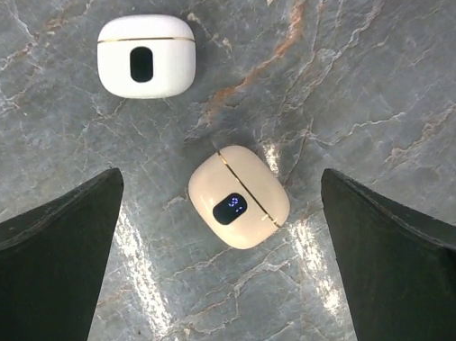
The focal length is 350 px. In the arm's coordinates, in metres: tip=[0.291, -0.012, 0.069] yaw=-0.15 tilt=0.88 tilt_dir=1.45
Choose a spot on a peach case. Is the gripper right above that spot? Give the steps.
Peach case: at (238, 196)
Going straight down, the gripper lands at: (224, 169)
Error right in the picture ≈ 0.007 m
Error up in the picture ≈ -0.014 m
Picture right, in the arm's axes = (cos(yaw), sin(yaw)) = (cos(-0.15), sin(-0.15)) = (0.989, -0.149)
Picture up, in the arm's axes = (-sin(yaw), cos(yaw)) = (0.149, 0.989)
Move = error right × picture right + error up × picture up = 0.007 × (0.989, -0.149) + (-0.014) × (0.149, 0.989) = (0.005, -0.015) m
New position = tip + move = (0.291, -0.012) + (0.005, -0.015) = (0.296, -0.027) m
Length of the move = √(0.005² + (-0.015)²) = 0.016 m
Lined up (within 0.02 m)? 0.016 < 0.02, so yes
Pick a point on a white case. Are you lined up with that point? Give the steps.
White case: at (147, 57)
Going straight down, the gripper lands at: (224, 169)
Error right in the picture ≈ -0.039 m
Error up in the picture ≈ 0.059 m
Picture right, in the arm's axes = (cos(yaw), sin(yaw)) = (cos(-0.15), sin(-0.15)) = (0.989, -0.149)
Picture up, in the arm's axes = (-sin(yaw), cos(yaw)) = (0.149, 0.989)
Move = error right × picture right + error up × picture up = -0.039 × (0.989, -0.149) + 0.059 × (0.149, 0.989) = (-0.030, 0.064) m
New position = tip + move = (0.291, -0.012) + (-0.030, 0.064) = (0.261, 0.052) m
Length of the move = √((-0.030)² + 0.064²) = 0.071 m
Lined up (within 0.02 m)? 0.071 ≥ 0.02, so no
